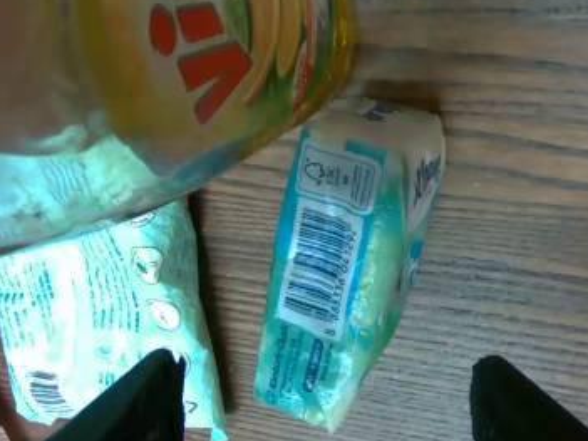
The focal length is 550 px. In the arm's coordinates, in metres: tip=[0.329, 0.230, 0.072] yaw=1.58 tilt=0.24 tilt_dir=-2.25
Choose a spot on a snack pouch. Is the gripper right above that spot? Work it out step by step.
Snack pouch: pixel (96, 292)
Spot straight below the gripper: (365, 303)
Gap right in the image ~ -0.092 m
Gap up in the image ~ -0.023 m, after correcting for the viewing angle (in raw pixels, the point is above the landing spot)
Image right, in the arm's axes = (cos(yaw), sin(yaw)) = (cos(1.58), sin(1.58)) = (-0.009, 1.000)
Image up, in the arm's axes = (-sin(yaw), cos(yaw)) = (-1.000, -0.009)
Move = gap right * image right + gap up * image up = -0.092 * (-0.009, 1.000) + (-0.023) * (-1.000, -0.009) = (0.024, -0.092) m
Target = tip + move = (0.329, 0.230) + (0.024, -0.092) = (0.353, 0.138) m
Distance to move = sqrt(0.024**2 + (-0.092)**2) = 0.095 m
Lined up (within 0.02 m)? 0.095 >= 0.02, so no
